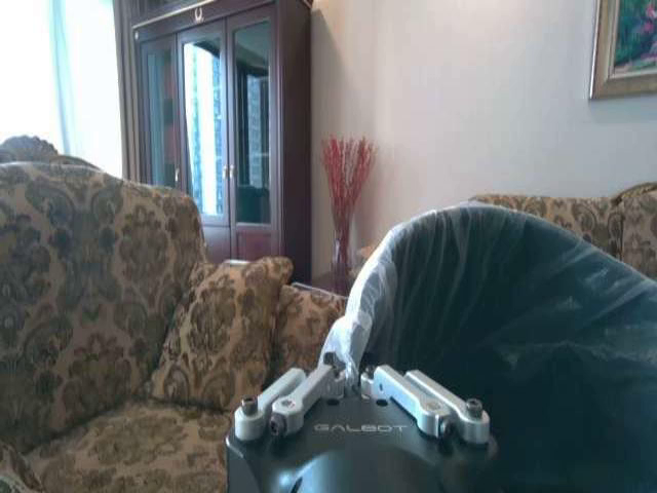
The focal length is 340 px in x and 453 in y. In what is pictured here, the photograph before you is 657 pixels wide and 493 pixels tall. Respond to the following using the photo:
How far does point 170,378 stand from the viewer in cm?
104.1

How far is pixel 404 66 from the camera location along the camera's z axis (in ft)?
7.624

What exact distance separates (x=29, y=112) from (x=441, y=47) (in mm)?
3020

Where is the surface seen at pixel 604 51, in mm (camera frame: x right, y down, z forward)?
(1495, -814, 1822)

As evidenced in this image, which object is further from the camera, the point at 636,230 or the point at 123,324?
the point at 636,230

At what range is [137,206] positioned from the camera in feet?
3.789

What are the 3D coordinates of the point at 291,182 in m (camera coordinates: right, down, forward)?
(-0.303, -0.368, 2.438)

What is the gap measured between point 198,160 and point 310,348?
6.960ft

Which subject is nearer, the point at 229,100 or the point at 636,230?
the point at 636,230

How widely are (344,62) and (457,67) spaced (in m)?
0.824

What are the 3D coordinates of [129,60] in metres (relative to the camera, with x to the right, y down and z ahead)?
(-1.820, -1.274, 2.978)

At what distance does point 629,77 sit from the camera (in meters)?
1.790

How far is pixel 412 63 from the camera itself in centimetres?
230.1

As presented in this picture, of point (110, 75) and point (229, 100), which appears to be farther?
point (110, 75)

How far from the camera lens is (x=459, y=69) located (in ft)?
7.119

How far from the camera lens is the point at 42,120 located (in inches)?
100.40

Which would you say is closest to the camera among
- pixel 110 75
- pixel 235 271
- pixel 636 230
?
pixel 235 271

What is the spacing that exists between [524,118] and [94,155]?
3281mm

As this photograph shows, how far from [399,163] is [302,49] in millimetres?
981

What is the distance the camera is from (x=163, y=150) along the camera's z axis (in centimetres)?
292.3

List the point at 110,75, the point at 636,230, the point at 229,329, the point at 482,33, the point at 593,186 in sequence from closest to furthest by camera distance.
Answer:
the point at 229,329 → the point at 636,230 → the point at 593,186 → the point at 482,33 → the point at 110,75

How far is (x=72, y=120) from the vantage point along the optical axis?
2.688 meters

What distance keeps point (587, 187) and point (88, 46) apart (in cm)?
374.7
